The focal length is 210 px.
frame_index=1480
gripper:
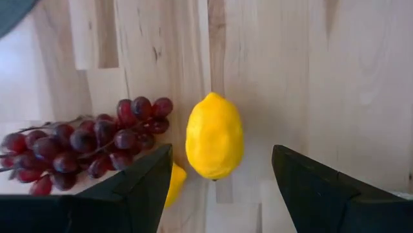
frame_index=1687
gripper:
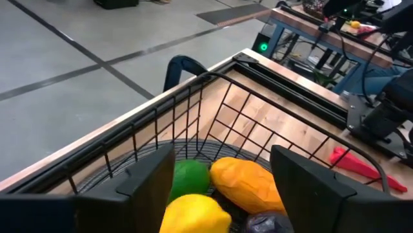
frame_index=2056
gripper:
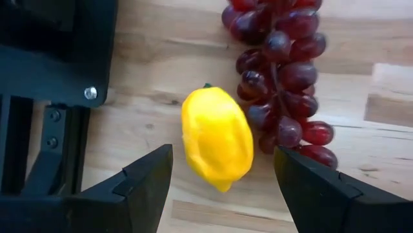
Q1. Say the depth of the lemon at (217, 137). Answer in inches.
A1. approximately 5 inches

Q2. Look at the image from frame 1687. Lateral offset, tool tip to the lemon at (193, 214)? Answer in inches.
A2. left: 1 inch

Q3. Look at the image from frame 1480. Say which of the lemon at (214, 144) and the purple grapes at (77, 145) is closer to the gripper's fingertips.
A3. the lemon

